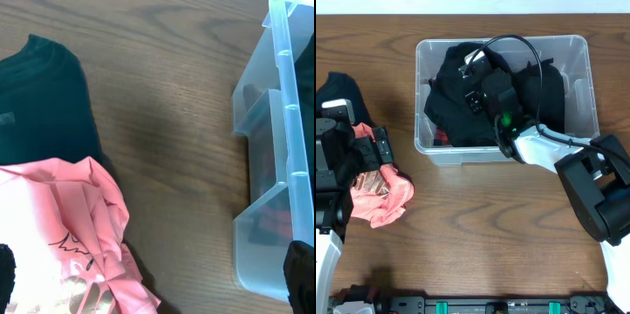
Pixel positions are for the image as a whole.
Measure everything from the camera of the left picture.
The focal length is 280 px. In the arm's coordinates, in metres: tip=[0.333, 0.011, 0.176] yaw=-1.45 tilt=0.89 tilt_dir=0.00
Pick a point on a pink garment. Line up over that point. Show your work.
Pink garment: pixel (80, 227)
Going straight down, the gripper lands at: (114, 273)
Error right in the image ≈ -0.029 m
Error up in the image ≈ 0.033 m
Image right, in the arm's axes = (cos(yaw), sin(yaw)) = (cos(-1.45), sin(-1.45)) = (0.121, -0.993)
Image up, in the arm's axes = (-sin(yaw), cos(yaw)) = (0.993, 0.121)
Move = error right * image right + error up * image up = -0.029 * (0.121, -0.993) + 0.033 * (0.993, 0.121) = (0.029, 0.033) m
Target = tip + move = (0.333, 0.011) + (0.029, 0.033) = (0.362, 0.044) m
Length of the move = sqrt(0.029^2 + 0.033^2) = 0.044 m
Lined up to begin with (within 0.02 m)? 0.044 >= 0.02, so no
